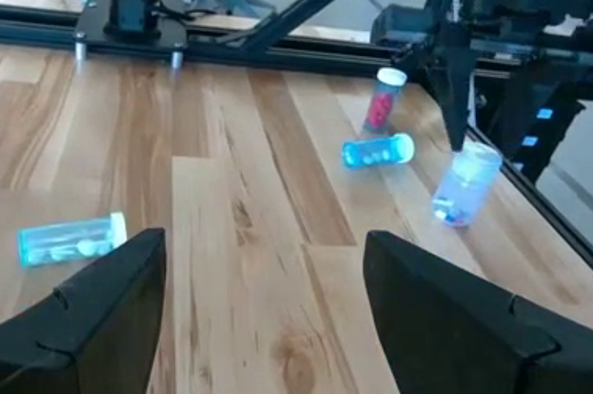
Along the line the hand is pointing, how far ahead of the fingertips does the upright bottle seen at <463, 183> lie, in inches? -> The upright bottle seen at <463, 183>: 10.2 inches.
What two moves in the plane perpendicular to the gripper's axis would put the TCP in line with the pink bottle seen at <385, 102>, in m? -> Aligning the claw with the pink bottle seen at <385, 102> in the end effector's frame takes 0.142 metres to the right and 0.054 metres down.
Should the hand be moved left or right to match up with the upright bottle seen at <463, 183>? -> Right!
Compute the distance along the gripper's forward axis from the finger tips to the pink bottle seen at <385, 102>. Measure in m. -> 0.391 metres from the fingertips.
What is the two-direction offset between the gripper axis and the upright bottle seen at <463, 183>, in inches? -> The in-plane displacement from the gripper axis to the upright bottle seen at <463, 183> amounts to 6.6 inches to the right and 3.4 inches down.
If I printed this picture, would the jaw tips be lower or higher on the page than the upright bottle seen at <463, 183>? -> In the picture, the jaw tips appear lower than the upright bottle seen at <463, 183>.
